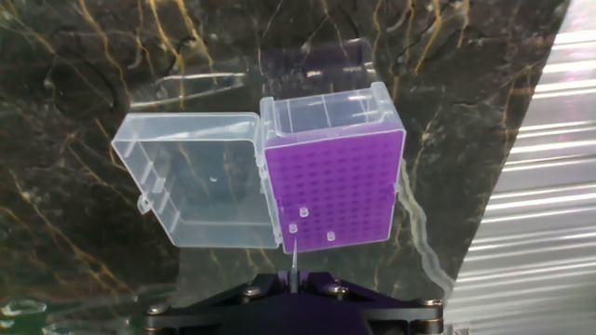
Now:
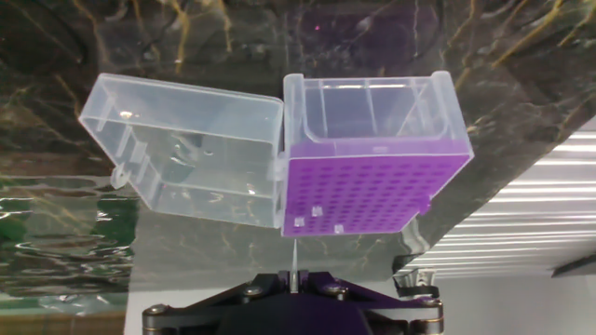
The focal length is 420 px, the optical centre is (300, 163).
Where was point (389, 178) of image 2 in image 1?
[350, 164]
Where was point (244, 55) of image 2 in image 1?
[227, 86]
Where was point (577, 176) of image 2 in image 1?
[552, 180]
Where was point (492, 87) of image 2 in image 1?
[424, 92]
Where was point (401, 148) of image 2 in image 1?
[348, 132]
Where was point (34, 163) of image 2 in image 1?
[80, 211]
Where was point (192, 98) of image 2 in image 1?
[192, 121]
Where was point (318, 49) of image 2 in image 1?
[279, 74]
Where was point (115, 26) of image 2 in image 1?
[134, 72]
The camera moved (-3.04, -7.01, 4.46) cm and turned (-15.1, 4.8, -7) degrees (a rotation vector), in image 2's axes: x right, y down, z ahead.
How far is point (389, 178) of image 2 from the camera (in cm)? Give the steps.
Same point in image 1: (350, 164)
Lens distortion: small
Without the rotation = (350, 164) rotated by (15.1, -4.8, 7) degrees = (322, 56)
Shift in y = 56 − 178 = -122 px
Pixels from centre = 56 − 163 = -107 px
Depth = (focal length × move down − pixels from centre × move ahead) ÷ shift = (420 × (-7.01) − (-107) × 4.46) ÷ (-122) = (-2944.2 − (-477.22)) ÷ (-122) = -2466.98 ÷ (-122) = 20.2 cm
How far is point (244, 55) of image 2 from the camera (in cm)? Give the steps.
Same point in image 1: (227, 86)
Lens distortion: small
Without the rotation = (227, 86) rotated by (15.1, -4.8, 7) degrees = (200, -52)
Shift in y = -52 − 55 = -107 px
Pixels from centre = -52 − 163 = -215 px
Depth = (focal length × move down − pixels from centre × move ahead) ÷ shift = (420 × (-7.01) − (-215) × 4.46) ÷ (-107) = (-2944.2 − (-958.9)) ÷ (-107) = -1985.3 ÷ (-107) = 18.6 cm
